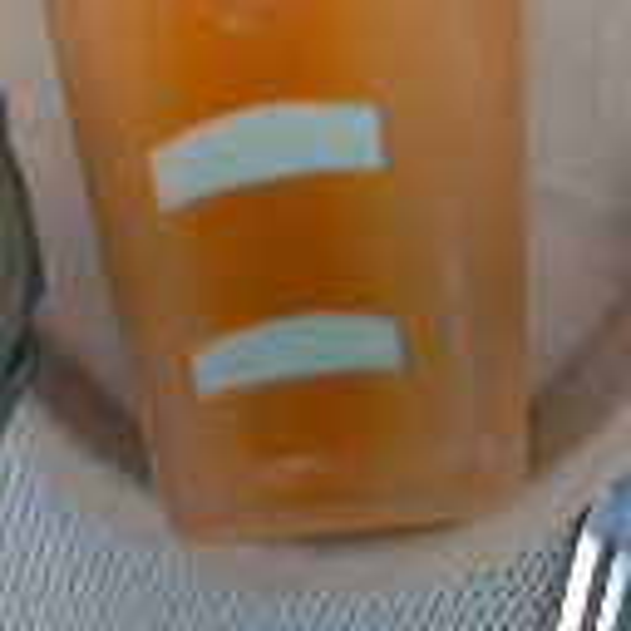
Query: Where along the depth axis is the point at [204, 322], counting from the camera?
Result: 65 millimeters.
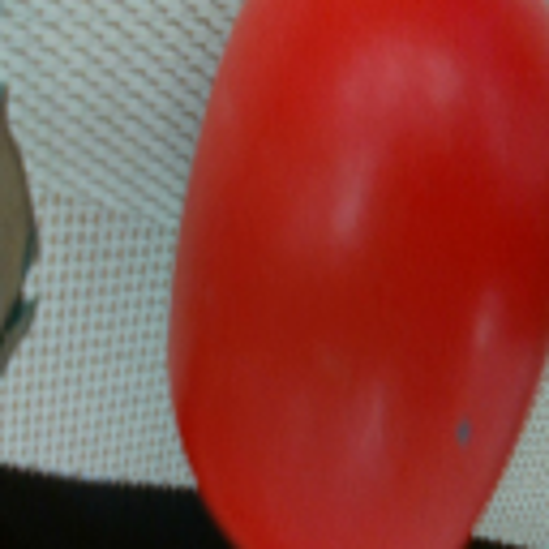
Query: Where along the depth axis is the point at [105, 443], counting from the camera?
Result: 105 millimeters.
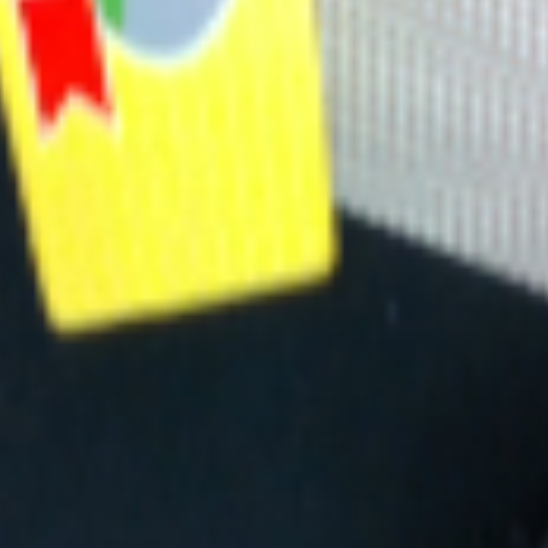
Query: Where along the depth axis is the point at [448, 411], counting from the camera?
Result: 152 millimeters.
